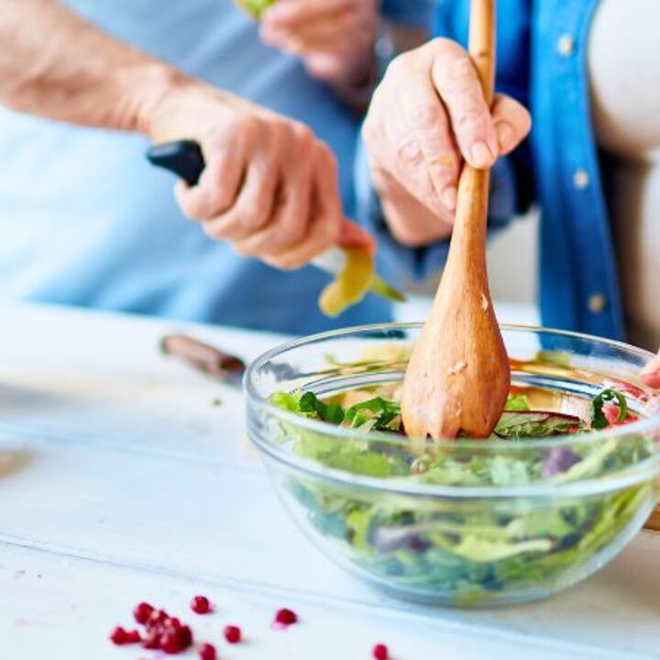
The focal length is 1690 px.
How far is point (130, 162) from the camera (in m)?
1.389
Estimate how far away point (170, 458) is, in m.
0.971
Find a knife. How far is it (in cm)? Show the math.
Position in the image: (192, 171)
Edges: (154, 146), (403, 302)
Apparent size = sqrt((403 - 154)**2 + (302 - 146)**2) = 294 px
True size ~ 18.0 cm
Depth = focal length * true size / apparent size = 1690 * 18.0 / 294 = 103.5 cm
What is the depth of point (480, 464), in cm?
76.2
